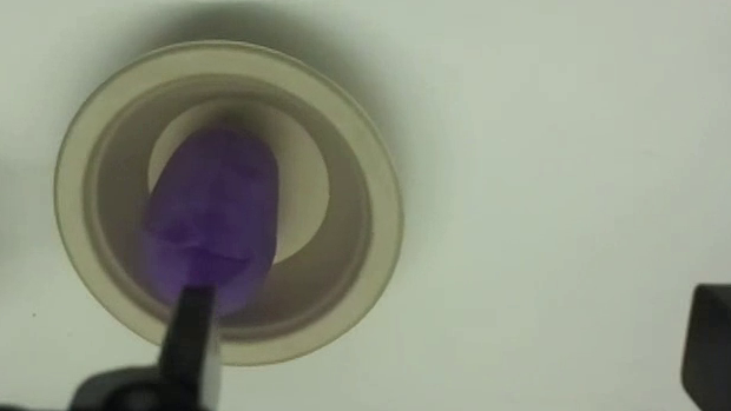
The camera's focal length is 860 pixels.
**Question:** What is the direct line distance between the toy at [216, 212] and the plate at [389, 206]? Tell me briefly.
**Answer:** About 81 mm.

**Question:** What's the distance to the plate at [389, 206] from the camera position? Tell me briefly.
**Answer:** About 377 mm from the camera.

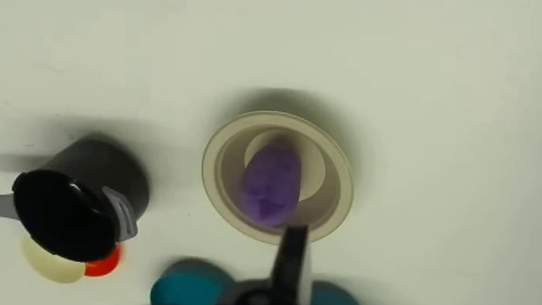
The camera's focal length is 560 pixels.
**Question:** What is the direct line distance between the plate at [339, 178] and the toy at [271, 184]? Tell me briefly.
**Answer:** About 71 mm.

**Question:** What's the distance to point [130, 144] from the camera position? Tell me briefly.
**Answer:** About 632 mm from the camera.

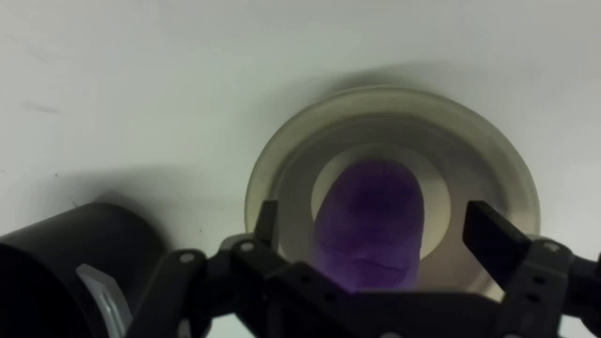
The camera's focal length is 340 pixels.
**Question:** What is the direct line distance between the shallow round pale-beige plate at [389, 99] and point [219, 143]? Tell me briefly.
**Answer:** About 116 mm.

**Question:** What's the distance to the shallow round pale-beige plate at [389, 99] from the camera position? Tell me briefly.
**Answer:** About 169 mm from the camera.

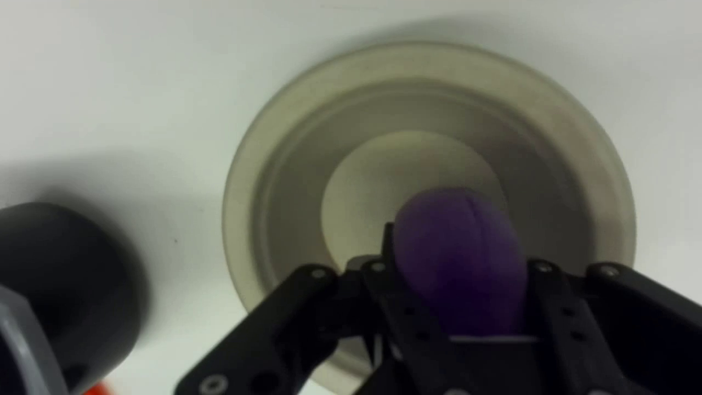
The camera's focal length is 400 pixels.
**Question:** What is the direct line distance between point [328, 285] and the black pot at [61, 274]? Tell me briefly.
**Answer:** About 140 mm.

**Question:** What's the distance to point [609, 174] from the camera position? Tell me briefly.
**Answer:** About 135 mm from the camera.

